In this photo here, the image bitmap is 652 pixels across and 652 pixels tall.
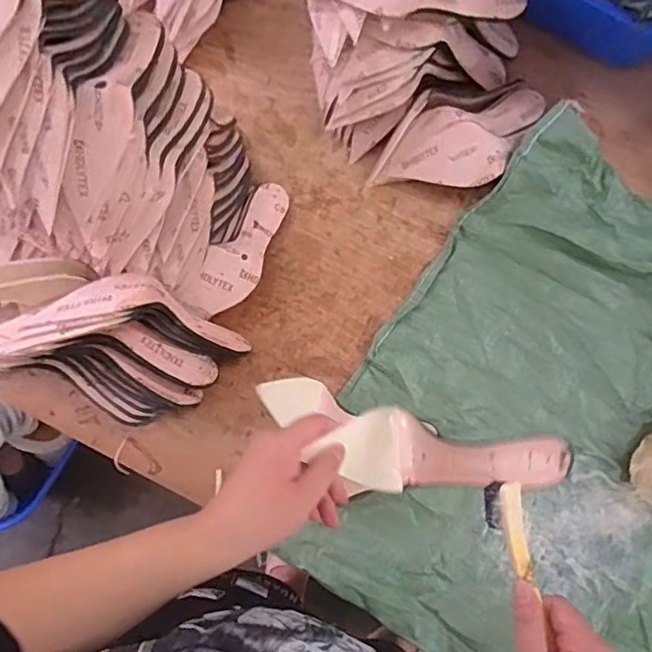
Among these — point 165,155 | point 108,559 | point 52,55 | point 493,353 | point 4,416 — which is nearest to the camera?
point 108,559

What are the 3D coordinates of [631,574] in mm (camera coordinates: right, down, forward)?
(347, 283, 572)

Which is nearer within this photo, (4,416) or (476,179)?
(476,179)

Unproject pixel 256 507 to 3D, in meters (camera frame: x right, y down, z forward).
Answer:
(-0.049, 0.132, 0.398)

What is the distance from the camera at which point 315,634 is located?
1.377 feet

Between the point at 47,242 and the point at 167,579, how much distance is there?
18.23 inches

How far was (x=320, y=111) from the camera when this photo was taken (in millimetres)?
791

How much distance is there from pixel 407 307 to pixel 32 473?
953 millimetres

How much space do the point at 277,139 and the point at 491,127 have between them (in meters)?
0.293

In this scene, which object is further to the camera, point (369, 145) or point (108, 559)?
point (369, 145)

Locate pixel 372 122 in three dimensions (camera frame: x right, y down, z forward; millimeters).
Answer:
(66, -273, 769)

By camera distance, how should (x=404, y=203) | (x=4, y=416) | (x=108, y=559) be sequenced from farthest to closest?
(x=4, y=416) → (x=404, y=203) → (x=108, y=559)

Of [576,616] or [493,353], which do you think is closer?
[576,616]

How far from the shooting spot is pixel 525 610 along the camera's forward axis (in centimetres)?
38.8

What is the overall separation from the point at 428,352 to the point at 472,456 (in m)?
0.229

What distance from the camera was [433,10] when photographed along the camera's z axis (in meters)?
0.678

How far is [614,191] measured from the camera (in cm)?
71.4

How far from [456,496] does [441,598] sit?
0.384ft

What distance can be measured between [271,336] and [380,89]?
34.3 centimetres

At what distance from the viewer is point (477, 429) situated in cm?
64.8

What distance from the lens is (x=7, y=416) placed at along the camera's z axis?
111.6 centimetres

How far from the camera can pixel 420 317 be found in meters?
0.706

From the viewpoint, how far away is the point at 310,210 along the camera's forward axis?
76.9 cm
